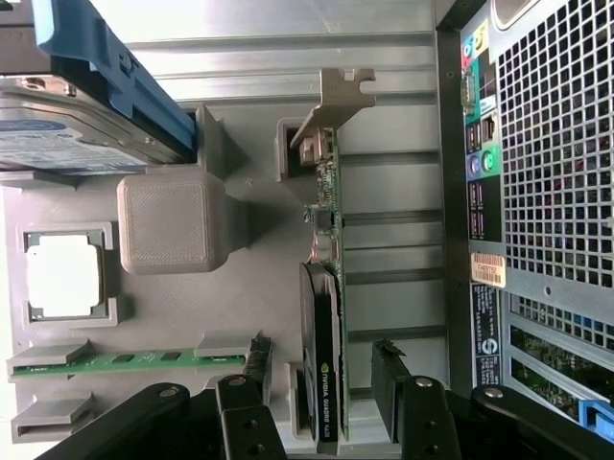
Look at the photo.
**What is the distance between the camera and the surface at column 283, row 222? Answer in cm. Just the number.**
24.9

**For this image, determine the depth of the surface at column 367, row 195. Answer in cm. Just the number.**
25.4

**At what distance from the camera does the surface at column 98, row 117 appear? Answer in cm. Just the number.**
12.3

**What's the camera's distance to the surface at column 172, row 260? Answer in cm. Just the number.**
10.6

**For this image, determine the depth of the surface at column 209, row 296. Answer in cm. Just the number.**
24.7

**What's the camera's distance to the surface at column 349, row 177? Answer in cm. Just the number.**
25.3

